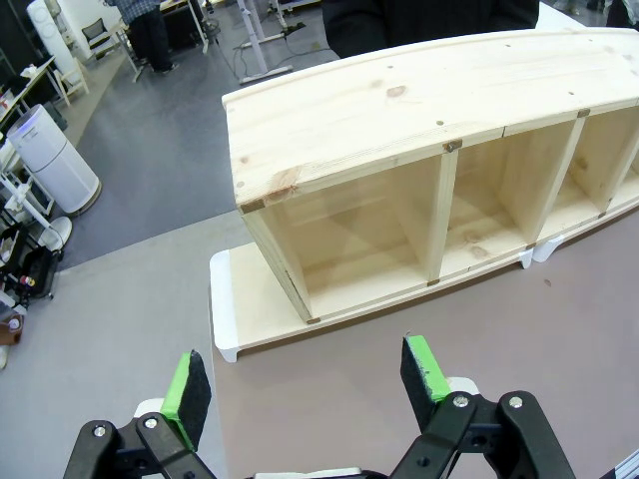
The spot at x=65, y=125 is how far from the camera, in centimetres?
It's about 330.1 cm away.
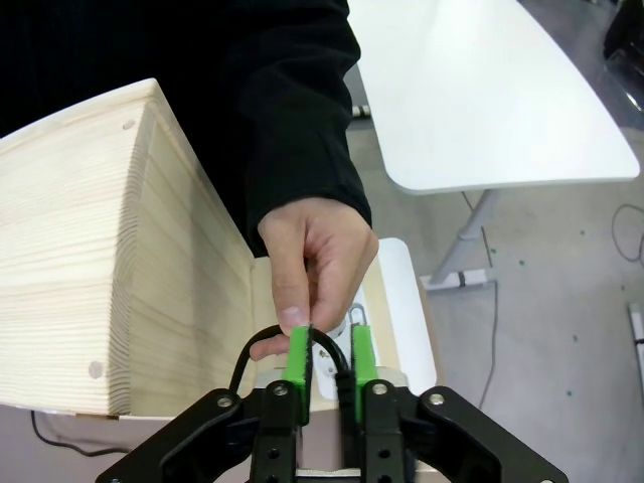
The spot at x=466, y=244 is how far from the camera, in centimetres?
It's about 104.3 cm away.
